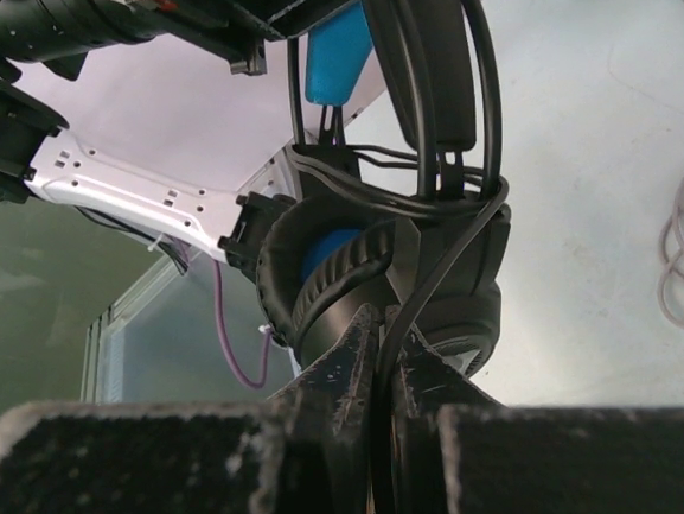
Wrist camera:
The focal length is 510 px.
What is the direct line distance between the point at (415, 340) and the ear cups located at (387, 280)?
Answer:
3.8 inches
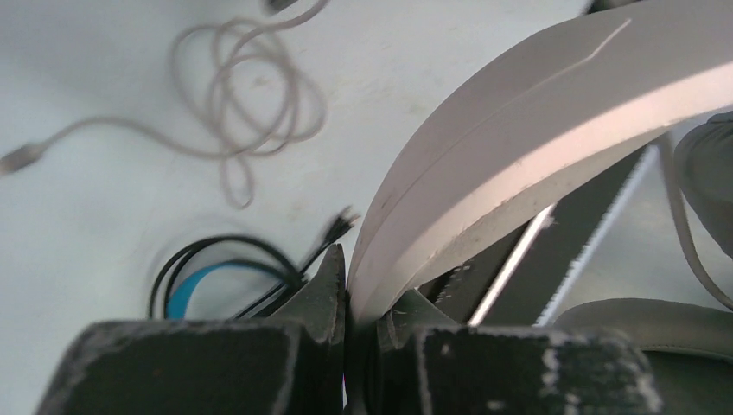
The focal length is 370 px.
What is the direct line distance between the loose coil located at (226, 154) and the point at (351, 21)?
Answer:
7.8 inches
